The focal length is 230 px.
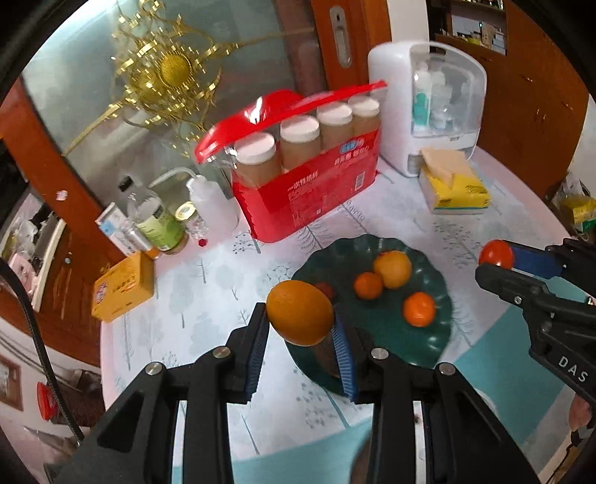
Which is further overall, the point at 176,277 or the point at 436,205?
the point at 176,277

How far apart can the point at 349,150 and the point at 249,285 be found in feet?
0.897

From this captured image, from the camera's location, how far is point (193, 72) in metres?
0.298

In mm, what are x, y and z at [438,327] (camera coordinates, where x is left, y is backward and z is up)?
(-195, -259, -104)

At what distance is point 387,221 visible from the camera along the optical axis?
1.289 ft

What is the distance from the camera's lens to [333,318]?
0.372ft

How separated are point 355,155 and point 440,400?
0.360 metres

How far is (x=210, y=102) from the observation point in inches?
14.25

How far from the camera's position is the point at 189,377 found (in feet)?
0.225

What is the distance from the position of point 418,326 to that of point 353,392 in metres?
0.249

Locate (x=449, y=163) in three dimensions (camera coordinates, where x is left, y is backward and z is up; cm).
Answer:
(-28.8, -33.8, 16.7)

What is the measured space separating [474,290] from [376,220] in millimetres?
217

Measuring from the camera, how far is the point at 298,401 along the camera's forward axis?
0.258 metres

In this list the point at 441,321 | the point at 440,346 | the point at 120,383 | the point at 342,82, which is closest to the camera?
the point at 440,346

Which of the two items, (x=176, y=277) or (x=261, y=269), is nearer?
(x=261, y=269)

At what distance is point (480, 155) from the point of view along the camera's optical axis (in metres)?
0.456

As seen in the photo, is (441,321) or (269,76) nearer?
(441,321)

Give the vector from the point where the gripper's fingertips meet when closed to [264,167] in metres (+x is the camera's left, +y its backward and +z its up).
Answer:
(0.040, -0.143, 0.141)

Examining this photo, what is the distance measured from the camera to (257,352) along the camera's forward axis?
87 mm

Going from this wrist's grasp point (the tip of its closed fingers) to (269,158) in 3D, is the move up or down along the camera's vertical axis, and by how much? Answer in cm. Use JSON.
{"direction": "up", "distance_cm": 15.3}

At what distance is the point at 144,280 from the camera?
15.30 inches

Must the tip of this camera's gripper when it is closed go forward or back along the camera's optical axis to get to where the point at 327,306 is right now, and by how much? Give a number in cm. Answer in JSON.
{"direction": "back", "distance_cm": 1.8}

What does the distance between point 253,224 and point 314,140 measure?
0.553ft

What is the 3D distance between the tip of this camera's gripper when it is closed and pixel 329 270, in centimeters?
22.2

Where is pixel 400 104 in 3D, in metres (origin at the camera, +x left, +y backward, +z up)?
(-0.185, -0.312, 0.262)

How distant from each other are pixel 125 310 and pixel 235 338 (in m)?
0.470

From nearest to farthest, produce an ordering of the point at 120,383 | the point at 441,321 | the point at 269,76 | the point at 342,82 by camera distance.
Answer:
1. the point at 441,321
2. the point at 120,383
3. the point at 269,76
4. the point at 342,82
